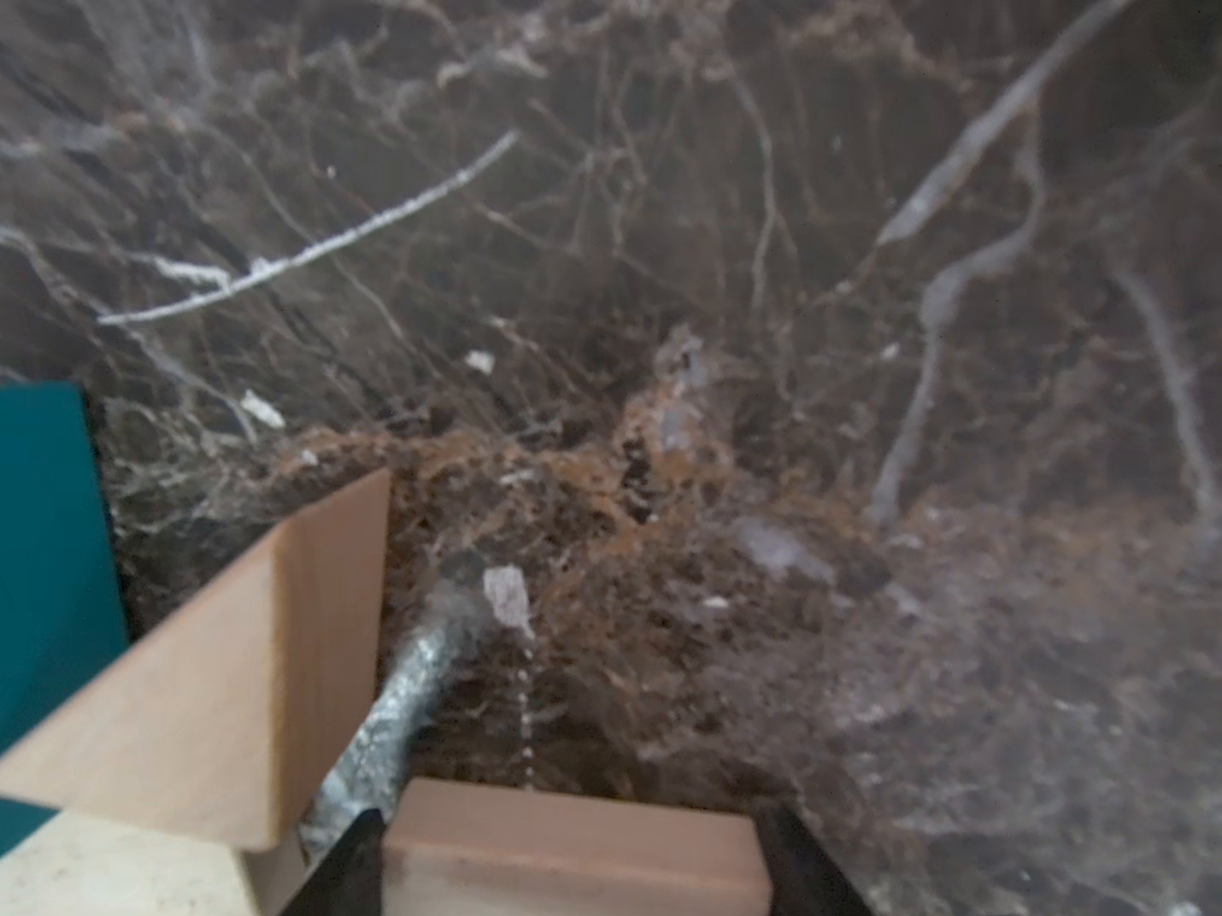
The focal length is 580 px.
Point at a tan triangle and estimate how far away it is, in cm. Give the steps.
Location: (196, 745)
Edge pixels: (169, 617), (314, 790)
Size in pixels = sqrt((314 - 169)**2 + (790 - 617)**2) = 226 px
Physical size ~ 2.7 cm
Distance = focal length * physical size / size in pixels = 580 * 2.7 / 226 = 6.9 cm
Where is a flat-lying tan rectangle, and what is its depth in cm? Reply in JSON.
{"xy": [572, 909], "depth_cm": 8.5}
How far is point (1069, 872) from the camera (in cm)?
9.5
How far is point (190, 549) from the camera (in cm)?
9.3
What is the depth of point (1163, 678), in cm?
8.6
